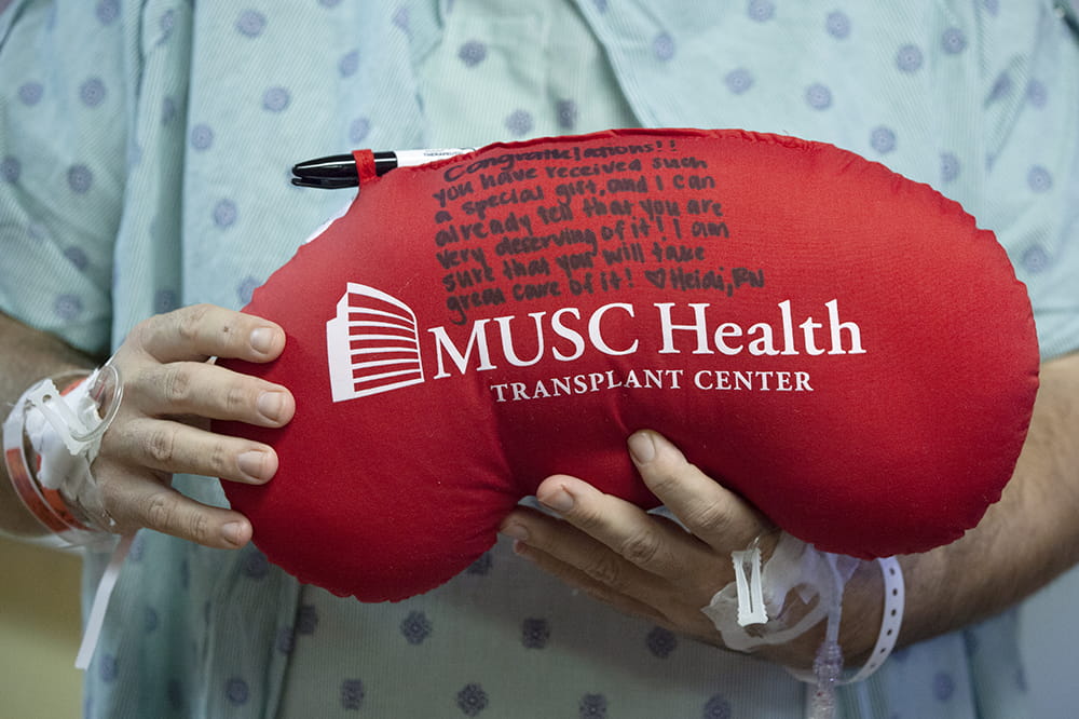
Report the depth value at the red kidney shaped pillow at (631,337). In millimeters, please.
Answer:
About 583 mm
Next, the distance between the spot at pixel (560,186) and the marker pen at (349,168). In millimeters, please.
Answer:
About 106 mm
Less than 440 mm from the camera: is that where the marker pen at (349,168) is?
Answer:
No
